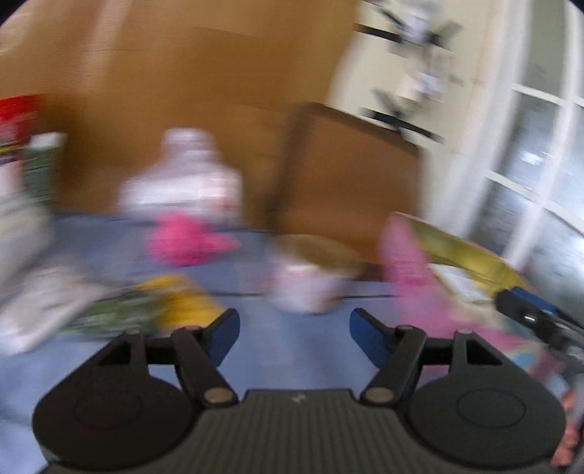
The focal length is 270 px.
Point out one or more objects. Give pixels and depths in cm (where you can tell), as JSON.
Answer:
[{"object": "yellow packet", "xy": [183, 303], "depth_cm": 21.5}, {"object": "round tub", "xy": [310, 281], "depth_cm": 25.3}, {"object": "red carton", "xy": [18, 120]}, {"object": "blue tablecloth", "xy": [292, 350], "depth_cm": 21.9}, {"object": "clear plastic bag", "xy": [183, 175]}, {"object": "green packet", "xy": [113, 314], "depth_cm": 17.2}]

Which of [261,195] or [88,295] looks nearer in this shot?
[88,295]

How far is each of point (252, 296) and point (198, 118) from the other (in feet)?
0.959

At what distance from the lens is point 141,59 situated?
11.03 inches

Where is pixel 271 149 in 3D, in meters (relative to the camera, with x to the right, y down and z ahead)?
(-0.046, -0.167, 0.435)

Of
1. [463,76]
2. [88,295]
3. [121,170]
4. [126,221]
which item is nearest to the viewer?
[88,295]

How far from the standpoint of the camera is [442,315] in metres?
0.215

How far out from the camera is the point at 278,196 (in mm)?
439

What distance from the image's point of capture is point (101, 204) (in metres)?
0.366

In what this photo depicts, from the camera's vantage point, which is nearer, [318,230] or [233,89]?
[233,89]

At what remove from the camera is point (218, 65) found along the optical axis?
33.0 centimetres

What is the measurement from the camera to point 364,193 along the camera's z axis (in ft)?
1.600

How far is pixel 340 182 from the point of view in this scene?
0.463 metres

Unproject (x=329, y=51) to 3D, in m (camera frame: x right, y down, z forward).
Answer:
(0.052, -0.332, 0.367)

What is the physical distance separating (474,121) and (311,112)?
46.2cm

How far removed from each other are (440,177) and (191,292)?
63.1cm

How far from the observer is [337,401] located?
0.185ft

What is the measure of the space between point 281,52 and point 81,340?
0.452 metres
